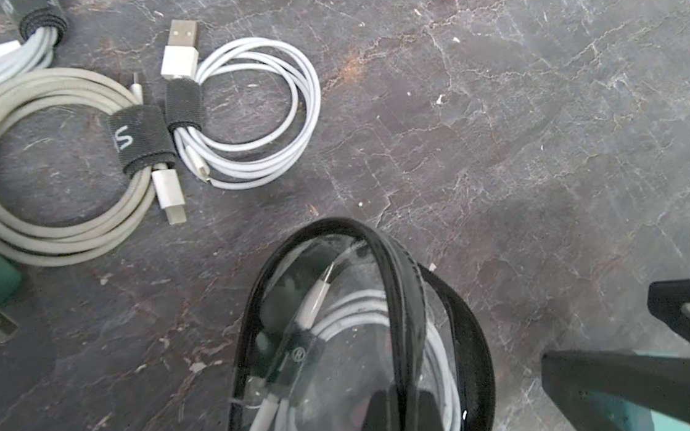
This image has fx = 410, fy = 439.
i need the depth for the spot at pixel (x=108, y=22)
A. 82.9cm
B. 20.8cm
C. 10.4cm
D. 41.5cm

B

what is distance between the spot at pixel (x=12, y=213) and the spot at pixel (x=37, y=195)
[cm]

1.0cm

Quick one: how much further out is the spot at pixel (x=316, y=2) than the spot at pixel (x=12, y=213)?
A. 5.9cm
B. 1.3cm
C. 2.8cm

A

Find the distance between the spot at pixel (x=221, y=349) and the camera.
A. 33.0cm
B. 18.1cm

B

how far away is the spot at pixel (x=43, y=4) from the camera in this shot
A. 3.1cm
B. 10.1cm
C. 5.6cm
D. 18.4cm

D

How far does the camera sit from the spot at pixel (x=538, y=398)?
A. 20.4cm
B. 13.4cm

A

How far does the spot at pixel (x=37, y=195) lie from the point of view of this shot?
A. 18.2cm
B. 9.4cm
C. 35.3cm
D. 68.6cm

A

Straight-line distance, the spot at pixel (x=538, y=398) to the spot at pixel (x=108, y=22)?
A. 13.7cm
B. 27.1cm

B

